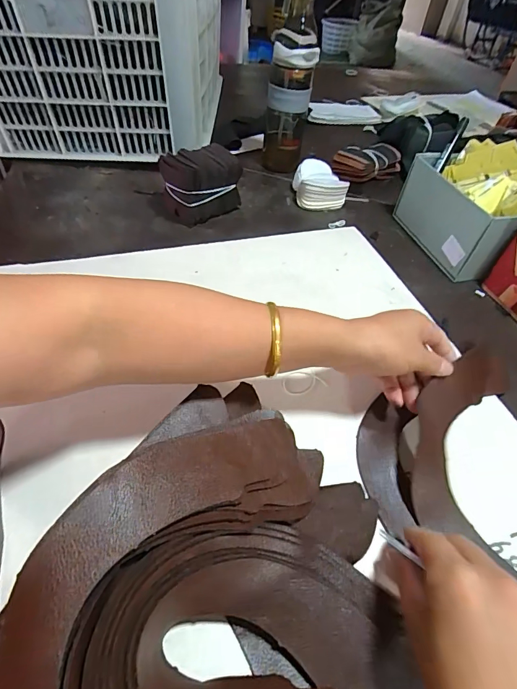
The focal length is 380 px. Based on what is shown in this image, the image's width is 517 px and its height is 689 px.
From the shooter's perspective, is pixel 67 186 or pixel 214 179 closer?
pixel 214 179

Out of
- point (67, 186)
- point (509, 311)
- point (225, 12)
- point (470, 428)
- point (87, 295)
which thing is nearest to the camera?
point (87, 295)

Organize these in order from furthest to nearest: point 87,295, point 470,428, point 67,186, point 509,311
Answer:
point 67,186
point 509,311
point 470,428
point 87,295

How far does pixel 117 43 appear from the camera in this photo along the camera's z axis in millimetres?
573

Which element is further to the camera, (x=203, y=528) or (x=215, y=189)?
(x=215, y=189)

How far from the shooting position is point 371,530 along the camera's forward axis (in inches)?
12.67

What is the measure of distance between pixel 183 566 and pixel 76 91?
0.73 metres

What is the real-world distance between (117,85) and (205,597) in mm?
729

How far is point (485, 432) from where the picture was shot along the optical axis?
0.39 metres

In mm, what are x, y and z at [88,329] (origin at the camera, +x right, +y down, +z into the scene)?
(-110, -10, 243)

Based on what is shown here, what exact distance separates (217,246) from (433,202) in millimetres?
366

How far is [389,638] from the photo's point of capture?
0.880 feet

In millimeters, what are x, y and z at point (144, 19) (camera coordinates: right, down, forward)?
(-177, -506, 564)

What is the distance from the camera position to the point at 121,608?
0.22m

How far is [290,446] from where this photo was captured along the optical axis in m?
0.33

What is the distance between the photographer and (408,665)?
10.24 inches

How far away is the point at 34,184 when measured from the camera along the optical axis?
0.66 meters

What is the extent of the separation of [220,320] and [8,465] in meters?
0.23

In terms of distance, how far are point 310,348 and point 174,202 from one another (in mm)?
389

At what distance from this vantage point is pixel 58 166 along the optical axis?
698mm

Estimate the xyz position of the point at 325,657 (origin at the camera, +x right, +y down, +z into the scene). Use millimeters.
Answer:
(44, 206, 260)

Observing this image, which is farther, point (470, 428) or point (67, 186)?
point (67, 186)

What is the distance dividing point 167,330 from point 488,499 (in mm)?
321
